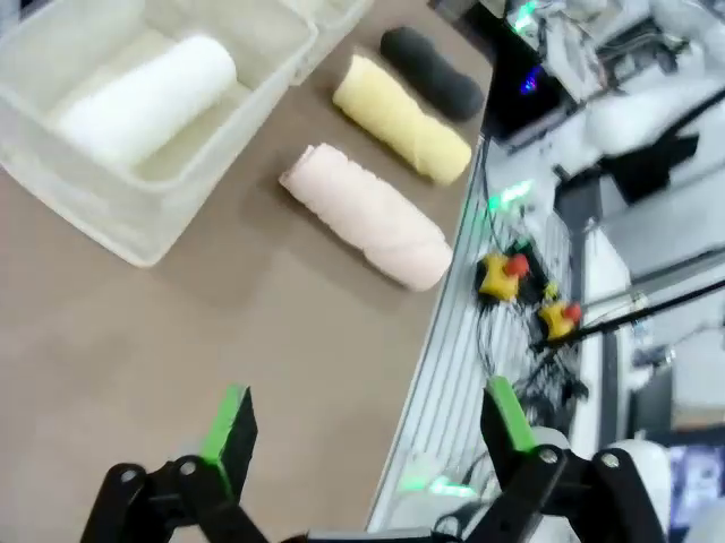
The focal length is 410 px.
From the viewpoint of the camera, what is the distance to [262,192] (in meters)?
0.44

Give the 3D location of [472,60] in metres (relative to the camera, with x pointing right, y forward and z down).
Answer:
(0.260, 0.851, -0.511)

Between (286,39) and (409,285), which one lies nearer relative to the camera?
(286,39)

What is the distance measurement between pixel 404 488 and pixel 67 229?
57.8 centimetres

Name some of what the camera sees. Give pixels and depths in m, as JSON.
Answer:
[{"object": "cream towel", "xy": [368, 216], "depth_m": 0.441}, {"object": "white towel", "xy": [148, 101], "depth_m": 0.318}]

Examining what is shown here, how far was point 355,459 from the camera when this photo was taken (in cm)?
40.4

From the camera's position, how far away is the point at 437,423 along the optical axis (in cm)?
66.6

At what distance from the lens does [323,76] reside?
55.0 cm

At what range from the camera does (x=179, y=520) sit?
0.283 feet

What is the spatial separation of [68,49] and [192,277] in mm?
274

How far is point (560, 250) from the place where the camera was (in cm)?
109.7

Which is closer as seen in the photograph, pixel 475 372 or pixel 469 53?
pixel 475 372

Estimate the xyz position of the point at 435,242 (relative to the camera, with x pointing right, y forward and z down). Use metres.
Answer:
(0.085, 0.470, -0.041)

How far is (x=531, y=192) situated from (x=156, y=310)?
0.86m

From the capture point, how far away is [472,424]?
710 mm

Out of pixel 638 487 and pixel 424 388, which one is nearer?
pixel 638 487

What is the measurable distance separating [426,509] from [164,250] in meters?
0.55

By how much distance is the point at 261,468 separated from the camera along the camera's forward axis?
0.35 meters
